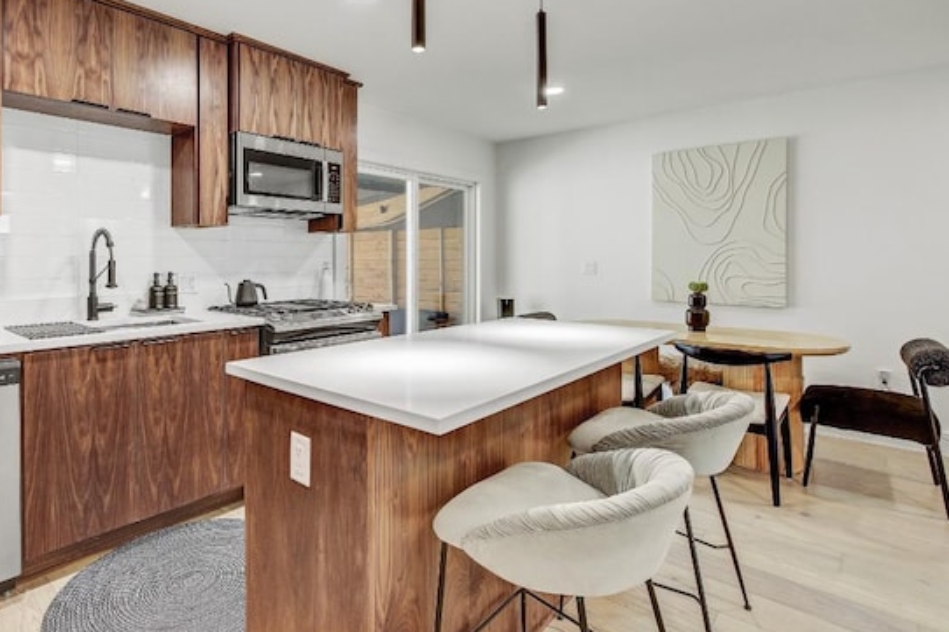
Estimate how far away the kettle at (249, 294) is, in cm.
345.3
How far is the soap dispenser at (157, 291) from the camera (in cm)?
310.2
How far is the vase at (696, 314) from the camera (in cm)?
363.7
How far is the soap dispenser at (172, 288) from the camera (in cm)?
313.9
